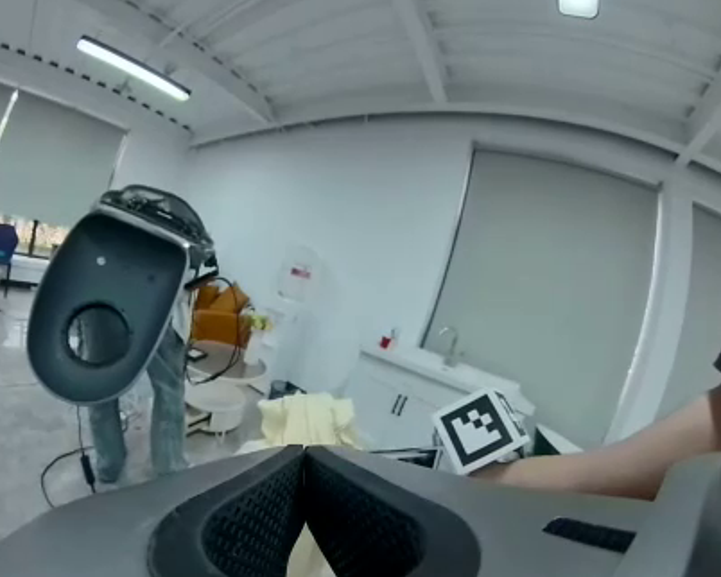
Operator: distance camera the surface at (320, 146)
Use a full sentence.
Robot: Looking through the camera, the surface at (320, 146) is about 2654 millimetres away.
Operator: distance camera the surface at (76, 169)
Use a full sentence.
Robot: Looking through the camera, the surface at (76, 169) is about 2253 millimetres away.
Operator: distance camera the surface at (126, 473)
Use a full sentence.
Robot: Looking through the camera, the surface at (126, 473) is about 740 millimetres away.
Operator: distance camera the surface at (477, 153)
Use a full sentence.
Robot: Looking through the camera, the surface at (477, 153) is about 2180 millimetres away.
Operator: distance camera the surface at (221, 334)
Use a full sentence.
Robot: Looking through the camera, the surface at (221, 334) is about 2182 millimetres away.
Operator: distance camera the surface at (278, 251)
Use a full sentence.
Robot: Looking through the camera, the surface at (278, 251) is about 2639 millimetres away.
